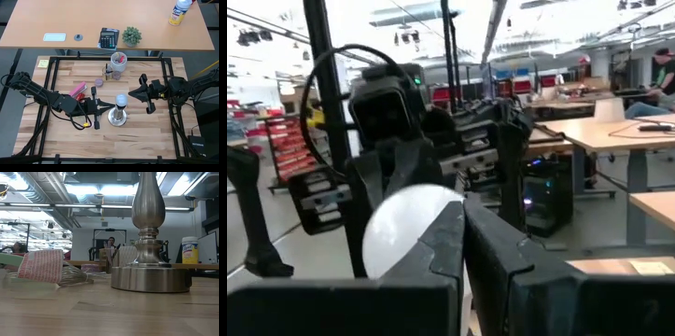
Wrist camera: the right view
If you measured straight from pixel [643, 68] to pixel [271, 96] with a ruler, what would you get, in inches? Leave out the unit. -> 215.5
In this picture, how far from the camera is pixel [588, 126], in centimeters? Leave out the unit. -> 246.2
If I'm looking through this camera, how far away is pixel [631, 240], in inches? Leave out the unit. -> 79.2
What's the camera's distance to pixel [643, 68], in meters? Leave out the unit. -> 4.396
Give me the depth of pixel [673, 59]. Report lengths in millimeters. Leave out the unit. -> 4127
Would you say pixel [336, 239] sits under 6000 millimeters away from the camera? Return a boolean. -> true
